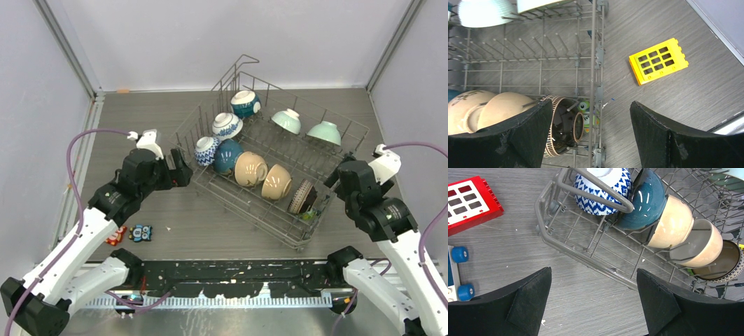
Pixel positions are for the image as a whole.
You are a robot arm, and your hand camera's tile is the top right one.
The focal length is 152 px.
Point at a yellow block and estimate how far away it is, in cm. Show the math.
Position in the image: (658, 60)
Endpoints: (633, 71), (681, 51)
Span in pixels = √((681 − 633)² + (71 − 51)²) = 52 px
Real span ≈ 9.9 cm
Depth = focal length × real span ÷ span in pixels = 152 × 9.9 ÷ 52 = 28.9 cm
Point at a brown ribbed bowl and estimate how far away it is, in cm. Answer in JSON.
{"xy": [563, 126], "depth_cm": 23.2}
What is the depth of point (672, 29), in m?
0.330
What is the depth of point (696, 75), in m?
0.313
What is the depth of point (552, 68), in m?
0.379
